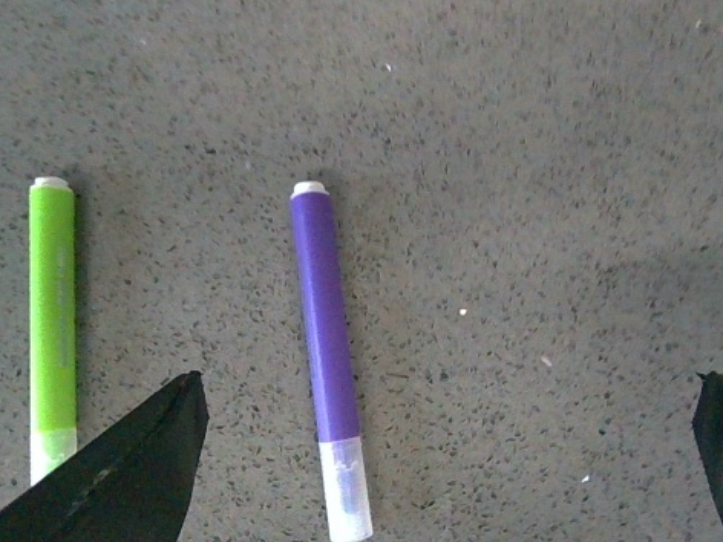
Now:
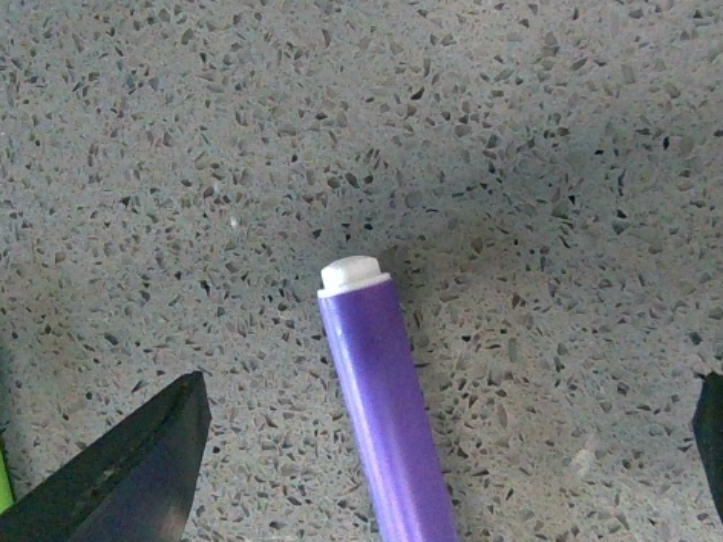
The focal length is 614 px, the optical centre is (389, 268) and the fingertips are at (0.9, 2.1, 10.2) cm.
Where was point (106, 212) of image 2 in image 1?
[175, 150]
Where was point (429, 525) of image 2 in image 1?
[329, 342]
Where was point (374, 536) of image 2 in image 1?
[298, 342]
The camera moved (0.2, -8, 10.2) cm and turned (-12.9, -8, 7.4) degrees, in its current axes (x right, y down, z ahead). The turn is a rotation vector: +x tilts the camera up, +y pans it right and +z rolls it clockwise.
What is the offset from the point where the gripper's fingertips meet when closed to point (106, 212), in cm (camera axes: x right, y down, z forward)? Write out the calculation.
In image 1: (175, 150)
Lens distortion: small
Without the rotation = (175, 150) rotated by (12.9, 8, -7.4) degrees = (234, 31)
Disparity in y = 31 - 212 = -181 px
Pixels from centre = 31 - 268 = -237 px
Depth = (focal length · move down - pixels from centre · move ahead) / disparity = (614 · (-8) - (-237) · 10.2) / (-181) = (-4912 - (-2417.4)) / (-181) = -2494.6 / (-181) = 13.8 cm
Right of the camera = (x - centre x) · depth / focal length = (106 - 389) · 13.8 / 614 = -6.4 cm
Down from the camera = (y - centre y) · depth / focal length = (212 - 268) · 13.8 / 614 = -1.3 cm
From the fingertips = (right, down, depth) - fingertips = (-6.4, -1.3, 13.8) - (0.9, 2.1, 10.2) = (-7.3, -3.4, 3.6) cm
Between the fingers? no
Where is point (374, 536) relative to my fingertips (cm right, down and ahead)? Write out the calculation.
In image 1: (298, 342)
Lens distortion: small
Without the rotation = (298, 342) rotated by (12.9, 8, -7.4) degrees = (386, 209)
Disparity in y = 209 - 536 = -327 px
Pixels from centre = 209 - 268 = -59 px
Depth = (focal length · move down - pixels from centre · move ahead) / disparity = (614 · (-8) - (-59) · 10.2) / (-327) = (-4912 - (-601.8)) / (-327) = -4310.2 / (-327) = 13.2 cm
Right of the camera = (x - centre x) · depth / focal length = (374 - 389) · 13.2 / 614 = -0.3 cm
Down from the camera = (y - centre y) · depth / focal length = (536 - 268) · 13.2 / 614 = 5.8 cm
From the fingertips = (right, down, depth) - fingertips = (-0.3, 5.8, 13.2) - (0.9, 2.1, 10.2) = (-1.2, 3.7, 3.0) cm
Between the fingers? no
